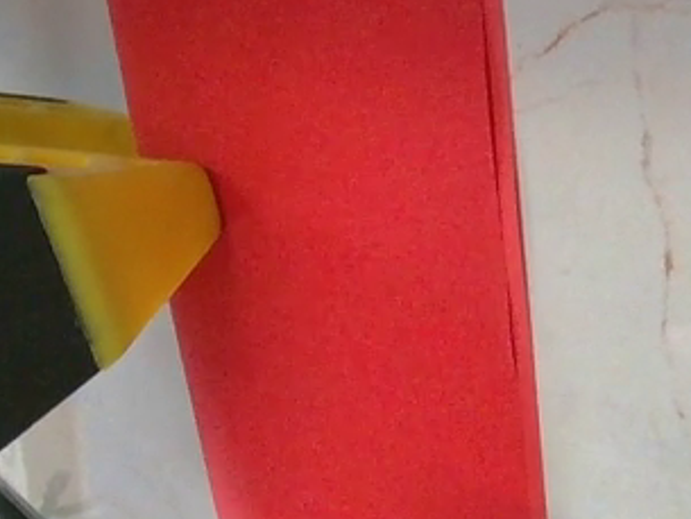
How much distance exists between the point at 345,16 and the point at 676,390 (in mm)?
80

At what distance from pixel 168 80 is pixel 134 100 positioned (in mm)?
15

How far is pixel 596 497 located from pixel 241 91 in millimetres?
98

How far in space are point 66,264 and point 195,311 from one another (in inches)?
2.11

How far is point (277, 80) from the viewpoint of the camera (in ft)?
0.54

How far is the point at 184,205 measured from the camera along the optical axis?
6.79 inches

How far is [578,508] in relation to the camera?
0.15 metres

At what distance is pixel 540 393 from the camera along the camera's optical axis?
148 mm

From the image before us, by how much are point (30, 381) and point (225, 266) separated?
0.05 m

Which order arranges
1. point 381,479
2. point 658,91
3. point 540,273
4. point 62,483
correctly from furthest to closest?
point 62,483, point 381,479, point 540,273, point 658,91

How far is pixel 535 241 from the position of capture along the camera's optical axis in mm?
138

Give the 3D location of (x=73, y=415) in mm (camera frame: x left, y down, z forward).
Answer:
(113, 65, 377)

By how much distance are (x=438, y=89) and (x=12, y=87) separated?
208 mm

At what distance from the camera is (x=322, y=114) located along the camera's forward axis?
160mm

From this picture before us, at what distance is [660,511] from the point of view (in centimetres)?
13.5

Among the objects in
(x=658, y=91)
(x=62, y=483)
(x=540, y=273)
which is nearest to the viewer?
(x=658, y=91)

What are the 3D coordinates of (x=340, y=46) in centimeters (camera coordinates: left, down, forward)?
(0.1, -3.6, 15.3)

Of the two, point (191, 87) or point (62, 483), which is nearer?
point (191, 87)

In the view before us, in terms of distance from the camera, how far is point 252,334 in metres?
0.19

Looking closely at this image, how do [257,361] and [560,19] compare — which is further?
[257,361]

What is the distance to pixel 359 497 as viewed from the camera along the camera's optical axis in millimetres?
185

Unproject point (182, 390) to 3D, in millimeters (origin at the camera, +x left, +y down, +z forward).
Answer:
(49, 40, 273)

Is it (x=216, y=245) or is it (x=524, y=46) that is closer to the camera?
(x=524, y=46)
